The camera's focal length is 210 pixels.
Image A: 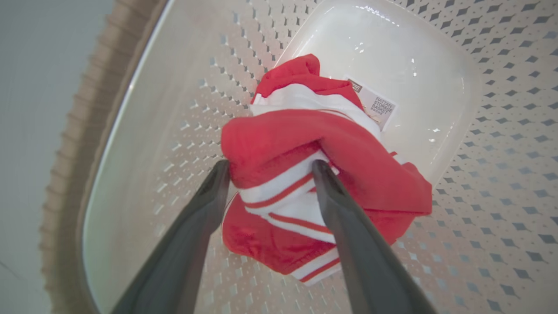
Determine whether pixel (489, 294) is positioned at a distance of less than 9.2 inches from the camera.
Yes.
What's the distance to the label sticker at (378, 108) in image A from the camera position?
Approximately 8.2 inches.
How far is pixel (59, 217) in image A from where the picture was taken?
Approximately 2.9 inches.
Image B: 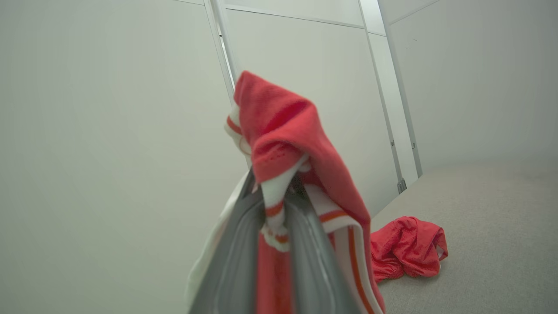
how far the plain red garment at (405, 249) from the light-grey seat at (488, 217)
Approximately 12.7 inches.
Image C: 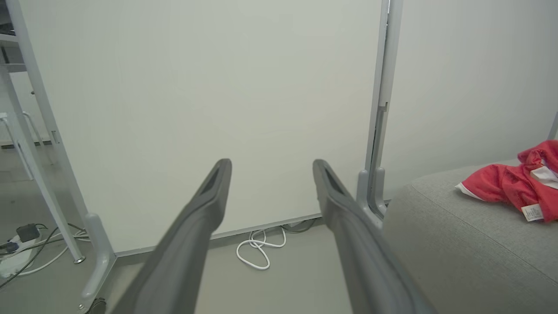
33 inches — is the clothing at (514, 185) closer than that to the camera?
Yes.
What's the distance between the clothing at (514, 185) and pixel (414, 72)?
Approximately 20.2 inches.
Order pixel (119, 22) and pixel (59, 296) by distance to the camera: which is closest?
Pixel (119, 22).
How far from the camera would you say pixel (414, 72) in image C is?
Approximately 29.7 inches.
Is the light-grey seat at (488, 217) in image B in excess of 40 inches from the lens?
No.
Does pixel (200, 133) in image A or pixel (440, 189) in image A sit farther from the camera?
Pixel (440, 189) in image A.
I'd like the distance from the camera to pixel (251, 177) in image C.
Approximately 29.1 inches.
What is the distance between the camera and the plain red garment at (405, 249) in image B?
Approximately 17.2 inches.
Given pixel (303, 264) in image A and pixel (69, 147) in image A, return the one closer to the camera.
Pixel (69, 147) in image A.
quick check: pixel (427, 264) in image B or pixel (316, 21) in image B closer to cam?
Pixel (427, 264) in image B.
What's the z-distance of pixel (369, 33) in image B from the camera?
Approximately 49.6 inches.
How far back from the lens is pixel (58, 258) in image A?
Approximately 2.9 inches.
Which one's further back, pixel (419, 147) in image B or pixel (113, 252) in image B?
Pixel (419, 147) in image B.
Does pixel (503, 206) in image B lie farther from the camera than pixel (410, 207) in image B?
No.
